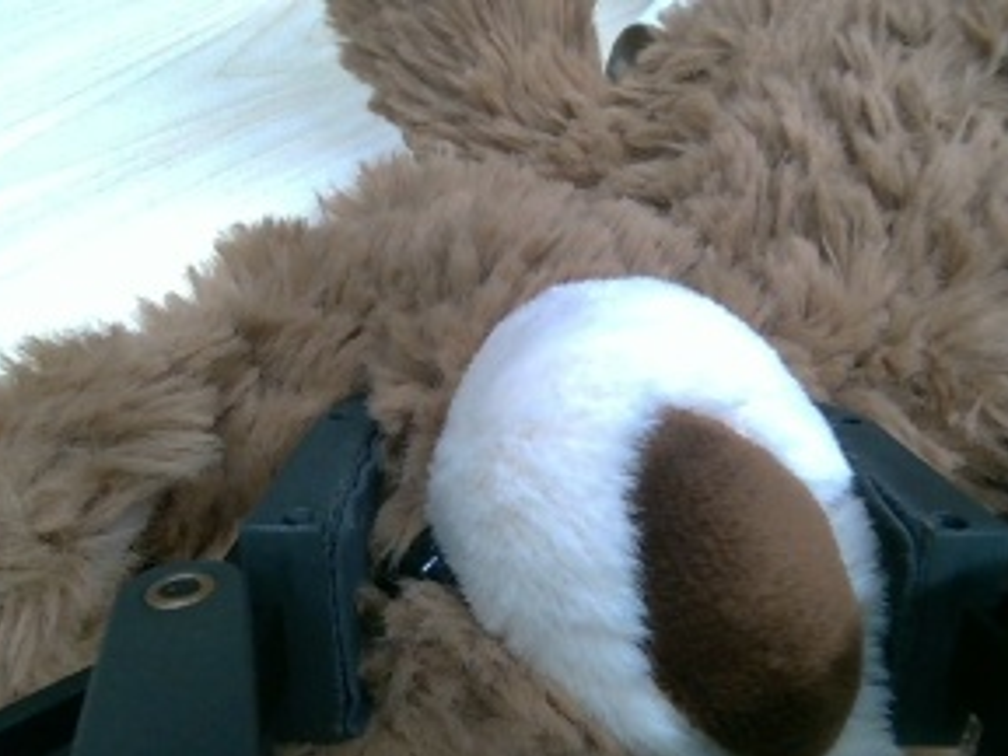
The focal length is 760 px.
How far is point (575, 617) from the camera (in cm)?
8.1
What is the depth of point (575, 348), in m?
0.09
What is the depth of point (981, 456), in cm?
13.5
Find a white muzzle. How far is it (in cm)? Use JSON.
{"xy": [568, 474], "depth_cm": 8.3}
